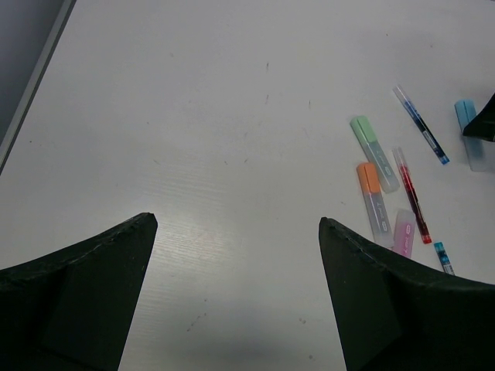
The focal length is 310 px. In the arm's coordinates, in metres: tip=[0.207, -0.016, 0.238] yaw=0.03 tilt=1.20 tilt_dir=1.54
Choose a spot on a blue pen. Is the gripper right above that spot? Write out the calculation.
Blue pen: at (404, 100)
Where the gripper would land: (213, 261)
Gap right in the image: about 0.286 m
Gap up in the image: about 0.250 m
Image right, in the arm's axes = (cos(yaw), sin(yaw)) = (cos(0.03), sin(0.03)) = (1.000, 0.030)
Image up, in the arm's axes = (-sin(yaw), cos(yaw)) = (-0.030, 1.000)
Move = gap right * image right + gap up * image up = 0.286 * (1.000, 0.030) + 0.250 * (-0.030, 1.000) = (0.278, 0.259) m
Goal = tip + move = (0.207, -0.016) + (0.278, 0.259) = (0.485, 0.243) m
Length of the move = sqrt(0.278^2 + 0.259^2) = 0.380 m
Lined up (within 0.02 m)? 0.380 >= 0.02, so no
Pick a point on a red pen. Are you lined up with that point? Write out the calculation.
Red pen: at (399, 158)
Where the gripper would land: (213, 261)
Gap right in the image: about 0.263 m
Gap up in the image: about 0.150 m
Image right, in the arm's axes = (cos(yaw), sin(yaw)) = (cos(0.03), sin(0.03)) = (1.000, 0.030)
Image up, in the arm's axes = (-sin(yaw), cos(yaw)) = (-0.030, 1.000)
Move = gap right * image right + gap up * image up = 0.263 * (1.000, 0.030) + 0.150 * (-0.030, 1.000) = (0.259, 0.158) m
Goal = tip + move = (0.207, -0.016) + (0.259, 0.158) = (0.466, 0.142) m
Length of the move = sqrt(0.259^2 + 0.158^2) = 0.303 m
Lined up (within 0.02 m)? 0.303 >= 0.02, so no
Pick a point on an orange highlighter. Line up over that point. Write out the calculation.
Orange highlighter: at (366, 170)
Where the gripper would land: (213, 261)
Gap right in the image: about 0.203 m
Gap up in the image: about 0.123 m
Image right, in the arm's axes = (cos(yaw), sin(yaw)) = (cos(0.03), sin(0.03)) = (1.000, 0.030)
Image up, in the arm's axes = (-sin(yaw), cos(yaw)) = (-0.030, 1.000)
Move = gap right * image right + gap up * image up = 0.203 * (1.000, 0.030) + 0.123 * (-0.030, 1.000) = (0.199, 0.129) m
Goal = tip + move = (0.207, -0.016) + (0.199, 0.129) = (0.406, 0.113) m
Length of the move = sqrt(0.199^2 + 0.129^2) = 0.237 m
Lined up before the move (within 0.02 m)? 0.237 >= 0.02, so no
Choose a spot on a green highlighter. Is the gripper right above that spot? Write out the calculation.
Green highlighter: at (360, 124)
Where the gripper would land: (213, 261)
Gap right in the image: about 0.199 m
Gap up in the image: about 0.193 m
Image right, in the arm's axes = (cos(yaw), sin(yaw)) = (cos(0.03), sin(0.03)) = (1.000, 0.030)
Image up, in the arm's axes = (-sin(yaw), cos(yaw)) = (-0.030, 1.000)
Move = gap right * image right + gap up * image up = 0.199 * (1.000, 0.030) + 0.193 * (-0.030, 1.000) = (0.193, 0.199) m
Goal = tip + move = (0.207, -0.016) + (0.193, 0.199) = (0.400, 0.183) m
Length of the move = sqrt(0.193^2 + 0.199^2) = 0.277 m
Lined up (within 0.02 m)? 0.277 >= 0.02, so no
